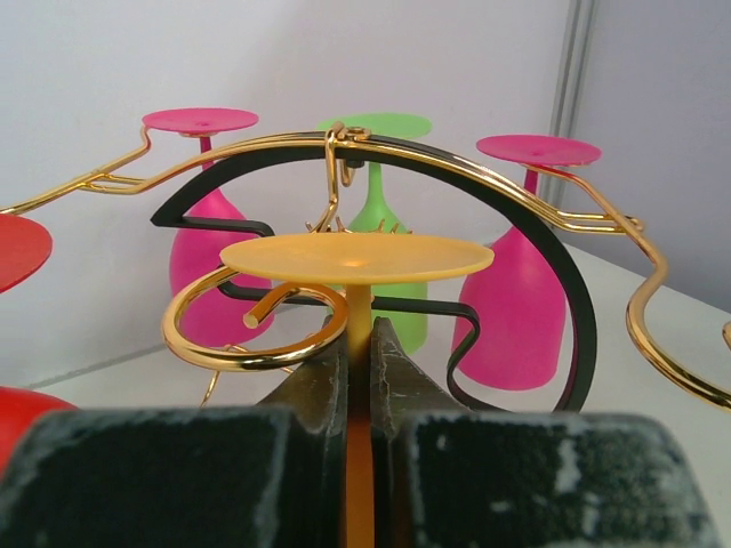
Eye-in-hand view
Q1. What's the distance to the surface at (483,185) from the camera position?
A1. 19 cm

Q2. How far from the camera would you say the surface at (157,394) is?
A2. 46 cm

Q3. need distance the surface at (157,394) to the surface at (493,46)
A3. 63 cm

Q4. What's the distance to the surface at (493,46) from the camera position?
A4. 63 cm

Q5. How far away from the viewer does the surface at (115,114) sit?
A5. 44 cm

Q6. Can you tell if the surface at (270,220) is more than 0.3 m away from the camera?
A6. yes

